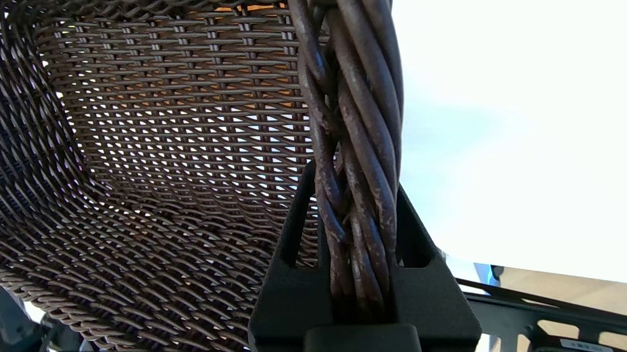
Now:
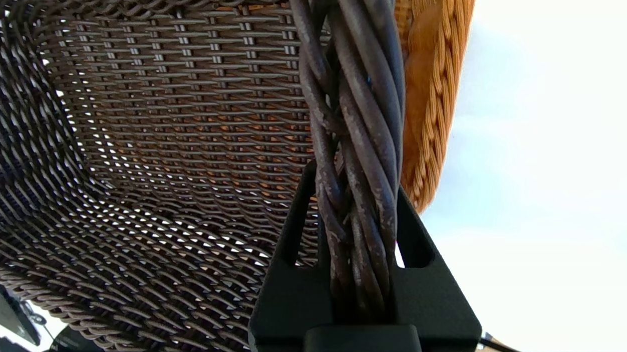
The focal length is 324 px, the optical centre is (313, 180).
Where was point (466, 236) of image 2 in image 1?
[408, 159]
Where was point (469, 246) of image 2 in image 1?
[412, 169]
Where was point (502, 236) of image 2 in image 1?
[437, 152]
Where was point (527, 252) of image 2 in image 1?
[461, 164]
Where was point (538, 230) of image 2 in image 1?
[465, 141]
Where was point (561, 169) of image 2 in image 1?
[472, 79]
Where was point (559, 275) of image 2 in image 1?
[492, 182]
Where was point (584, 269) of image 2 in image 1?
[510, 172]
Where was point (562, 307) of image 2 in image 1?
[500, 216]
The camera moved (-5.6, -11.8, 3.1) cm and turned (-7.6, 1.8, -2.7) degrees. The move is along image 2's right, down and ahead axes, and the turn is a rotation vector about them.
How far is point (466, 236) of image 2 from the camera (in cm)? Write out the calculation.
In image 1: (408, 159)
Lens distortion: small
Without the rotation = (408, 159) rotated by (7.6, -1.8, 2.7) degrees = (400, 120)
Disparity in y = 120 - 236 = -116 px
Pixels from centre = 120 - 180 = -60 px
Depth = (focal length · move down - pixels from centre · move ahead) / disparity = (324 · (-11.8) - (-60) · 3.1) / (-116) = (-3823.2 - (-186)) / (-116) = -3637.2 / (-116) = 31.4 cm
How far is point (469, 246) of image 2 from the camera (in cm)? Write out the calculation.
In image 1: (412, 169)
Lens distortion: small
Without the rotation = (412, 169) rotated by (7.6, -1.8, 2.7) degrees = (404, 130)
Disparity in y = 130 - 246 = -116 px
Pixels from centre = 130 - 180 = -50 px
Depth = (focal length · move down - pixels from centre · move ahead) / disparity = (324 · (-11.8) - (-50) · 3.1) / (-116) = (-3823.2 - (-155)) / (-116) = -3668.2 / (-116) = 31.6 cm
